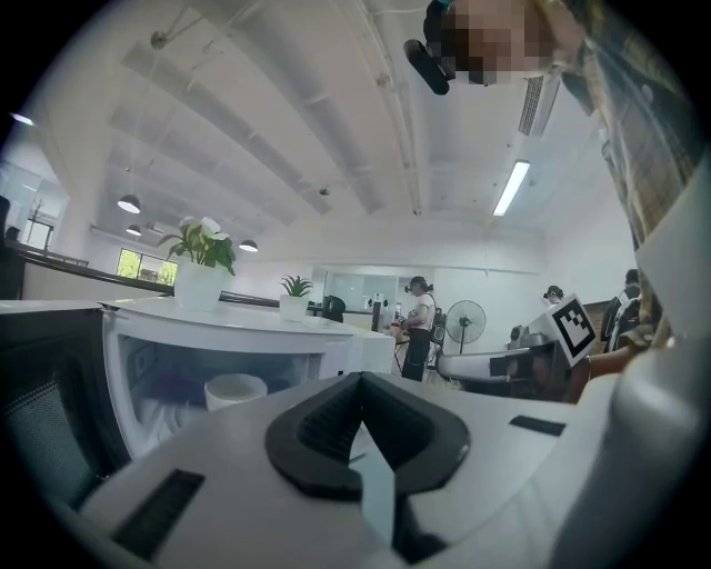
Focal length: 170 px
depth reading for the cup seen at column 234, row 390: 0.7 ft
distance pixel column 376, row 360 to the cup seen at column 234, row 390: 0.8 ft
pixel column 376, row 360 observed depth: 0.9 ft
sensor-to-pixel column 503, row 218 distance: 9.4 ft
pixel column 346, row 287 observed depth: 15.0 ft
